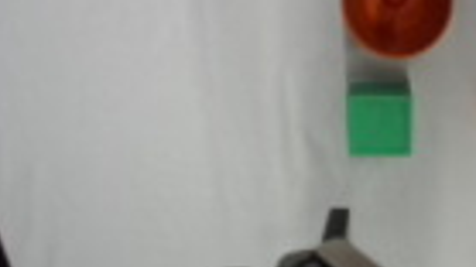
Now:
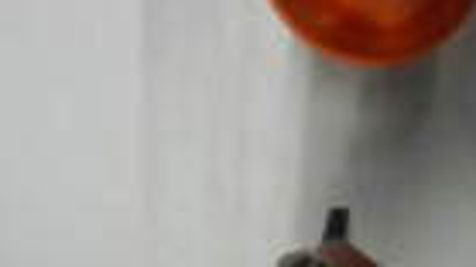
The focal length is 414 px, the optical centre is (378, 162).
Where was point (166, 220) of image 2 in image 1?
[279, 164]
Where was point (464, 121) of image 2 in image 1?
[451, 78]
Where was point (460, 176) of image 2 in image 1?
[453, 110]
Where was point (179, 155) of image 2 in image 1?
[285, 122]
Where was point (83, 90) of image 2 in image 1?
[223, 91]
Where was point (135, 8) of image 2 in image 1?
[251, 38]
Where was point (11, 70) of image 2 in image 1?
[178, 85]
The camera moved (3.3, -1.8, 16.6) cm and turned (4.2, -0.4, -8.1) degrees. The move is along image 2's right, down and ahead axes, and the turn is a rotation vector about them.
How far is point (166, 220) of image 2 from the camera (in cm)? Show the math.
Match in image 1: (279, 164)
Lens distortion: small
Corrected for the turn = (279, 164) rotated by (-4.2, 0.4, 8.1) degrees = (280, 180)
Disparity in x = 280 − 166 = 114 px
Pixels from centre = 280 − 378 = -98 px
Depth = (focal length × move right − pixels from centre × move ahead) / disparity = (414 × 3.3 − (-98) × 16.6) / 114 = (1366.2 − (-1626.8)) / 114 = 2993 / 114 = 26.3 cm
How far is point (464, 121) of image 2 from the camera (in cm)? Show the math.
Match in image 1: (451, 78)
Lens distortion: small
Corrected for the turn = (451, 78) rotated by (-4.2, 0.4, 8.1) degrees = (462, 120)
Disparity in x = 462 − 464 = -2 px, too small to triangulate
Depth by eye ≈ 22.7 cm
